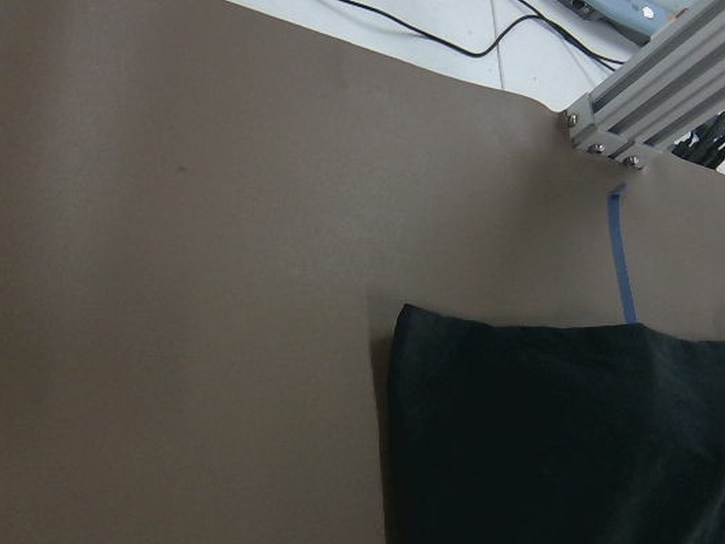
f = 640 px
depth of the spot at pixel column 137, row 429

25.2cm

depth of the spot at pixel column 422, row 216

35.4cm

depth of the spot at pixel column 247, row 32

35.1cm

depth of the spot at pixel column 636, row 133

41.5cm

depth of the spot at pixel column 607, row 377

35.9cm

